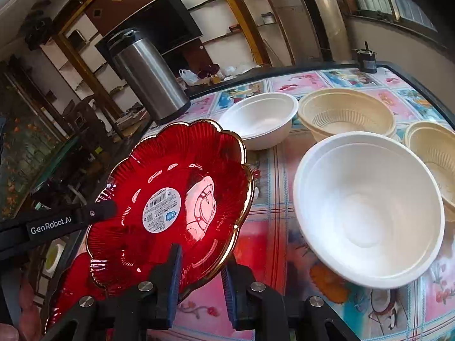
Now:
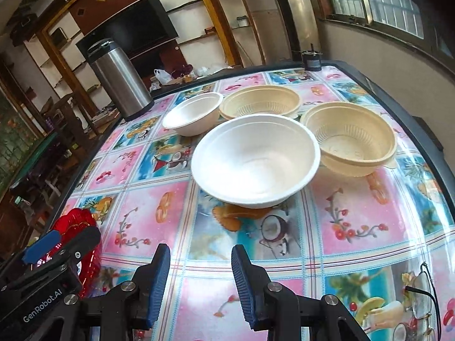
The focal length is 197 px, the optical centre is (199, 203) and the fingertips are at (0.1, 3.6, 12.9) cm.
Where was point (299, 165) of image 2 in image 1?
[410, 208]
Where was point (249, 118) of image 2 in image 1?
[353, 136]
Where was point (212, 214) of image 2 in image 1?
[310, 277]
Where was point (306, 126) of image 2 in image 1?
[415, 153]
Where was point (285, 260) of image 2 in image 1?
[392, 335]
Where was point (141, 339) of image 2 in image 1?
out of view
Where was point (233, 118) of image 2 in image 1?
[325, 132]
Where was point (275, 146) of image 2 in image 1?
[381, 178]
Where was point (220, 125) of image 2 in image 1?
[318, 144]
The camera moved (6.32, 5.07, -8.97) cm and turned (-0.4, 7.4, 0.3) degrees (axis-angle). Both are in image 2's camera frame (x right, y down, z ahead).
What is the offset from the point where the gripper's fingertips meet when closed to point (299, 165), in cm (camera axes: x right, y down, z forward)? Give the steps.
Match in image 1: (410, 208)
Lens distortion: too large to triangulate
Depth: about 20.8 cm
Right of the camera: about 11.8 cm
Down from the camera: about -4.5 cm
Offset = (right, down, depth) - fingertips = (11.8, -4.5, 20.8) - (0.1, 3.6, 12.9) = (11.7, -8.1, 7.9) cm
If I closed now, would that point be between the fingertips? no
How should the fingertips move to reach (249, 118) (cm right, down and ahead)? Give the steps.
Match in image 1: (353, 136)
Lens distortion: too large to triangulate
Depth: about 24.9 cm
Right of the camera: about 6.9 cm
Down from the camera: about -11.9 cm
Offset = (right, down, depth) - fingertips = (6.9, -11.9, 24.9) - (0.1, 3.6, 12.9) = (6.8, -15.5, 12.0) cm
If I closed now, would that point be between the fingertips? no
